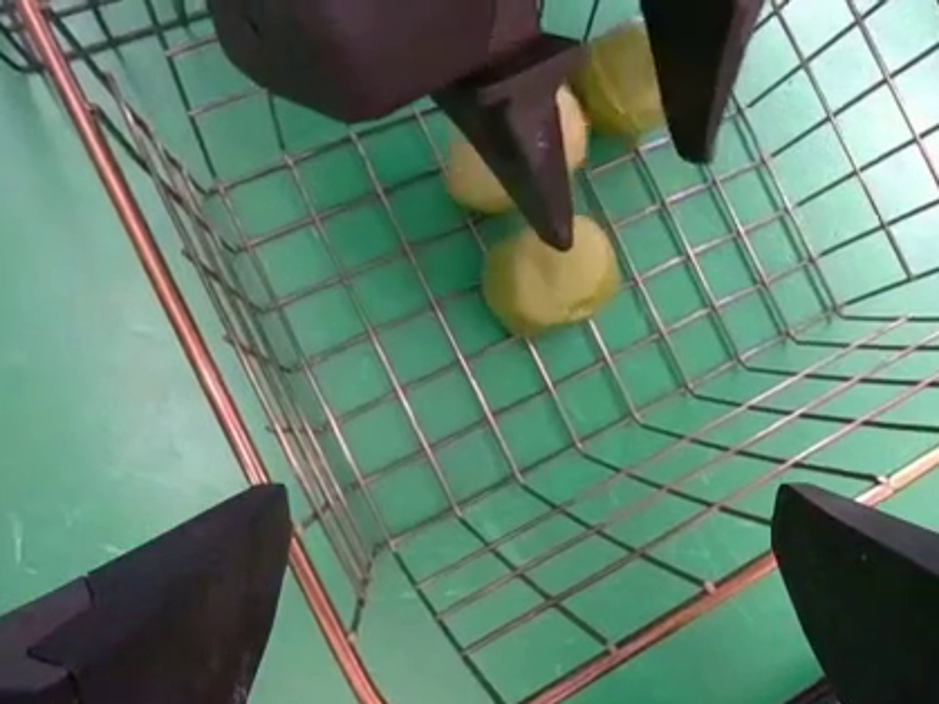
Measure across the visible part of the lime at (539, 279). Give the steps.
True size ≈ 5.0 cm
Edge pixels: (484, 298), (612, 256)
Size in pixels = √((612 − 484)² + (298 − 256)²) = 135 px
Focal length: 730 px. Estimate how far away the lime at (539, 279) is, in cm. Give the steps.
Distance from the camera = focal length × true size / size in pixels = 730 × 5.0 / 135 = 27.0 cm
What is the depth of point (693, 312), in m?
0.32
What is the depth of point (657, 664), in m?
0.30
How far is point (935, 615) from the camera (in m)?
0.07
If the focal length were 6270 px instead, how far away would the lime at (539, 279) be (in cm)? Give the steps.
Distance from the camera = focal length × true size / size in pixels = 6270 × 5.0 / 135 = 232.2 cm
